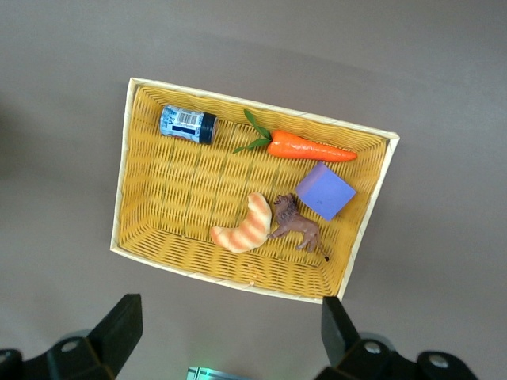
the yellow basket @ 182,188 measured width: 37.6 cm
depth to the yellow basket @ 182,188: 52.3 cm
